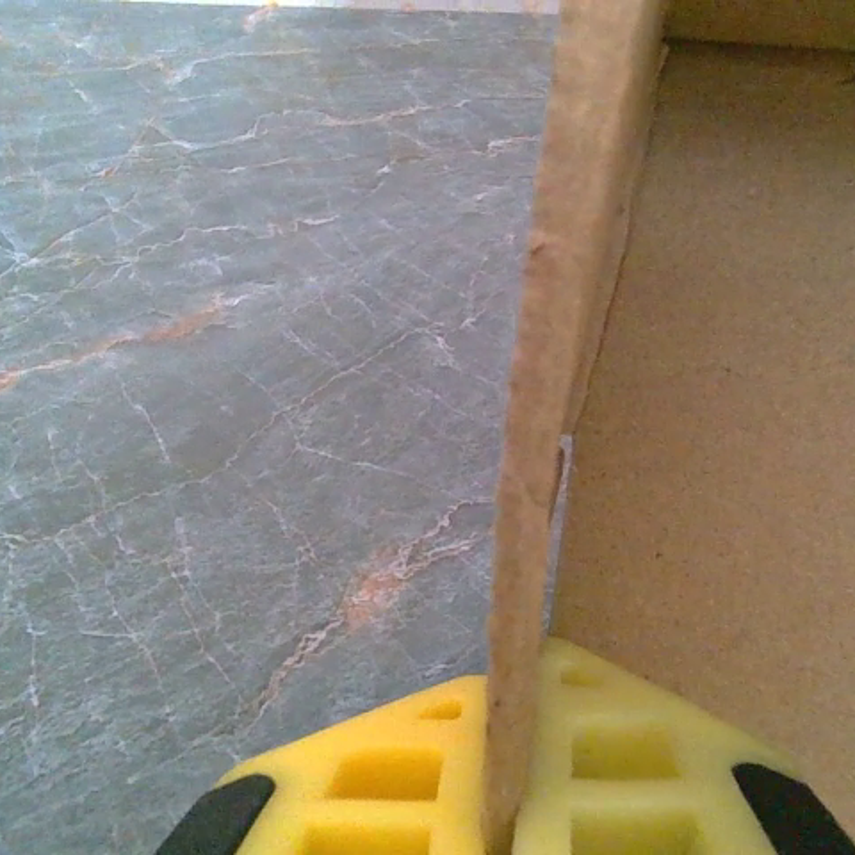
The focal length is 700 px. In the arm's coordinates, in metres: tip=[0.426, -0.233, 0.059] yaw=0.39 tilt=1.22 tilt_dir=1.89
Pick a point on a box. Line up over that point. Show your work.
Box: pixel (789, 447)
Spot straight below the gripper: (464, 791)
Offset right in the picture ≈ 0.046 m
Offset up in the picture ≈ 0.038 m
Picture right, in the arm's axes = (cos(yaw), sin(yaw)) = (cos(0.39), sin(0.39)) = (0.925, 0.380)
Picture up, in the arm's axes = (-sin(yaw), cos(yaw)) = (-0.380, 0.925)
Move = offset right × picture right + offset up × picture up = 0.046 × (0.925, 0.380) + 0.038 × (-0.380, 0.925) = (0.028, 0.053) m
New position = tip + move = (0.426, -0.233) + (0.028, 0.053) = (0.454, -0.180) m
Distance to move = √(0.028² + 0.053²) = 0.060 m
Lined up before moving (within 0.02 m)? 0.060 ≥ 0.02, so no
